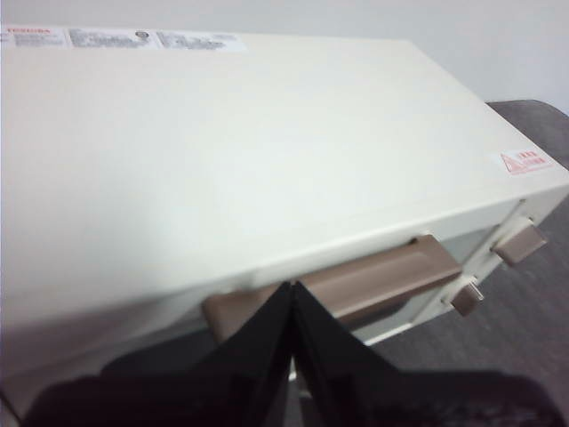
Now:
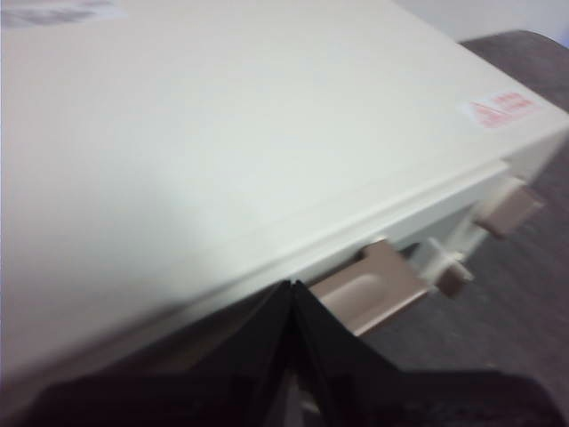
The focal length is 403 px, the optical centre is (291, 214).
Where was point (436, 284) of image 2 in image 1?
[451, 302]
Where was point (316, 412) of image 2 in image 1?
on the gripper
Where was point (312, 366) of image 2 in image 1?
on the gripper
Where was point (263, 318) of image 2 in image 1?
on the gripper
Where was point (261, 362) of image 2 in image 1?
on the gripper
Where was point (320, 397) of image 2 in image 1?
on the gripper
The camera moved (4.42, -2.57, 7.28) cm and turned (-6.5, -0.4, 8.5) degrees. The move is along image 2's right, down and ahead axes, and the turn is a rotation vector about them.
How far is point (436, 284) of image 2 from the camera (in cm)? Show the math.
In image 1: (451, 302)
Lens distortion: small
Corrected for the turn = (451, 302) rotated by (6.5, 0.4, -8.5) degrees = (460, 231)
Shift in y = 231 - 284 = -53 px
Pixels from centre = 231 - 214 = 17 px
Depth = (focal length * move down - pixels from centre * move ahead) / shift = (403 * (-2.57) - 17 * 7.28) / (-53) = (-1035.71 - 123.76) / (-53) = -1159.47 / (-53) = 21.9 cm
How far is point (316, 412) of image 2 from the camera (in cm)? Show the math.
In image 1: it moves with the camera, so can't triangulate
Estimated depth ≈ 8.7 cm
